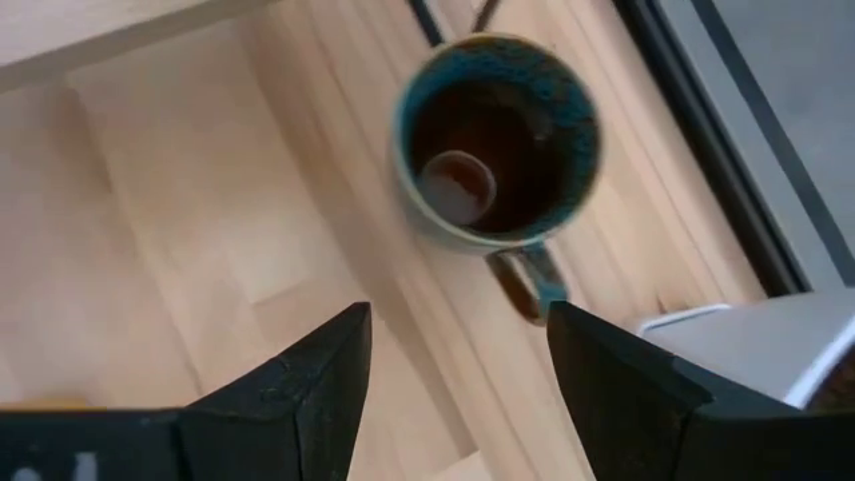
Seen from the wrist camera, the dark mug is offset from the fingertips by 0.036 m right.
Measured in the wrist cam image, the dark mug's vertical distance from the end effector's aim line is 0.016 m up.
